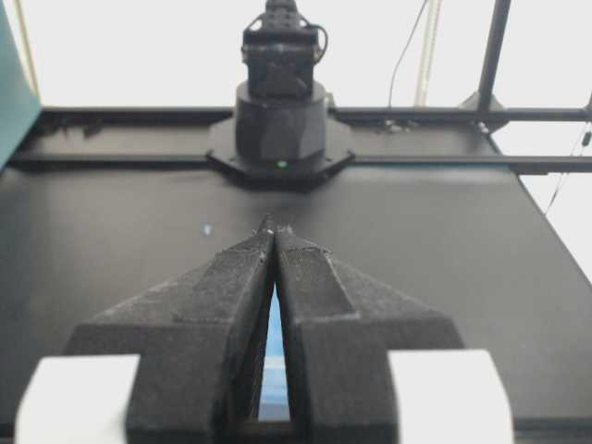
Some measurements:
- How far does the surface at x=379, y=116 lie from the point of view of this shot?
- approx. 79.3cm
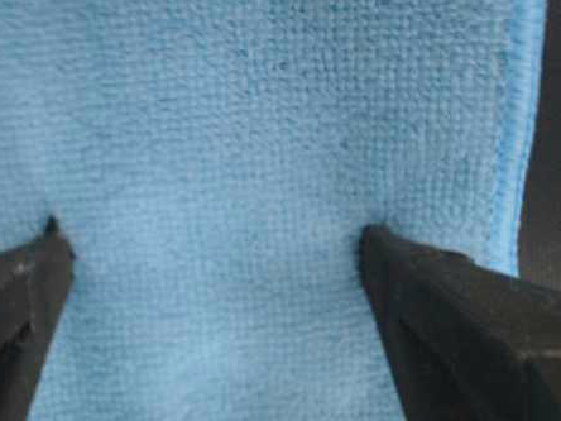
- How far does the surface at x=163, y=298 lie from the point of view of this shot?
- approx. 16.4cm
